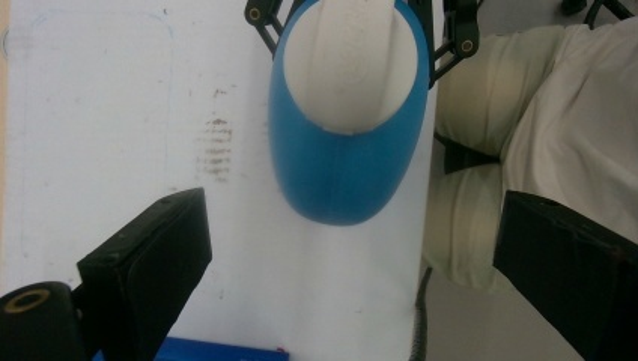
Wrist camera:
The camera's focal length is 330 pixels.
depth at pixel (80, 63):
38.6 cm
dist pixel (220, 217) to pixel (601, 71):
47.5 cm
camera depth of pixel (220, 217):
37.8 cm
